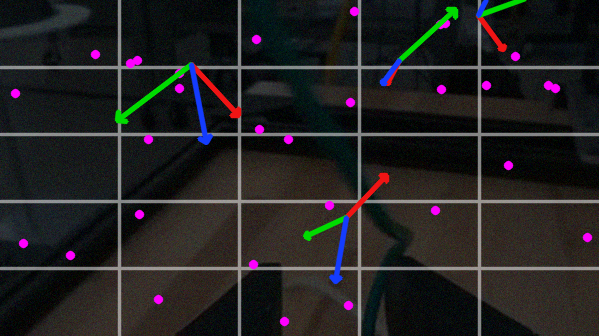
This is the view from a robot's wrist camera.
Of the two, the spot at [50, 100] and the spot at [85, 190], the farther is the spot at [50, 100].
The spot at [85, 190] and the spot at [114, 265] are 1.83m apart.
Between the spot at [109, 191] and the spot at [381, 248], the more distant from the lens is the spot at [109, 191].
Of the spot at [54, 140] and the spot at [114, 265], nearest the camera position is the spot at [114, 265].
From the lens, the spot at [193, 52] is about 3.25m away.
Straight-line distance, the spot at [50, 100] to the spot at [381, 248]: 2.98m.
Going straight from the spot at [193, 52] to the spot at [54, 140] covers 1.01m.
